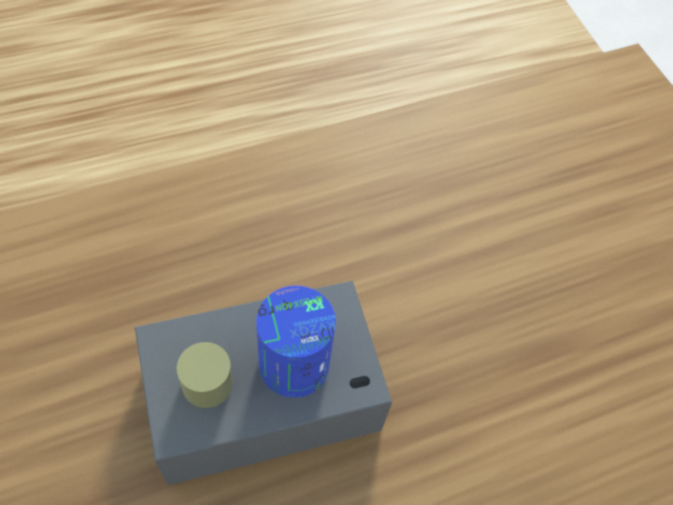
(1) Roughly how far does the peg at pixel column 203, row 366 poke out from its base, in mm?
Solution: Around 16 millimetres.
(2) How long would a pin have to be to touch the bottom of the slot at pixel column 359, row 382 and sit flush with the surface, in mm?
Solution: Around 5 millimetres.
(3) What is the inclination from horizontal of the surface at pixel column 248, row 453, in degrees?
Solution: Around 90 degrees.
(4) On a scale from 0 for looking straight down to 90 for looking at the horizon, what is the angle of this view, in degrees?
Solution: Around 31 degrees.
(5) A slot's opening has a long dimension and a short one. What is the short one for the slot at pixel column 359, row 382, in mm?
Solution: Around 4 millimetres.
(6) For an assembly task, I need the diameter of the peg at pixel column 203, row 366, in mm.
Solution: Around 18 millimetres.
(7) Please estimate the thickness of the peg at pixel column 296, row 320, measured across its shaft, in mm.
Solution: Around 25 millimetres.
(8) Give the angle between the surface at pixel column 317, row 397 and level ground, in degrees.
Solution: Around 1 degree.
